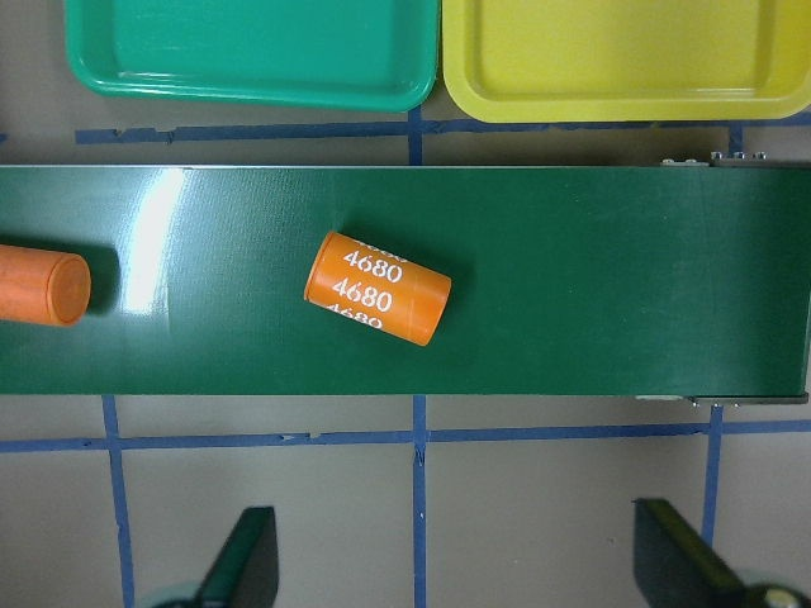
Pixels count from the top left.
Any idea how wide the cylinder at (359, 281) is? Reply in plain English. 4.6cm, roughly.
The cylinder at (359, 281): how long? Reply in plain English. Approximately 8.1cm.
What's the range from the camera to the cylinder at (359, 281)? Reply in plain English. That's 35.0cm.
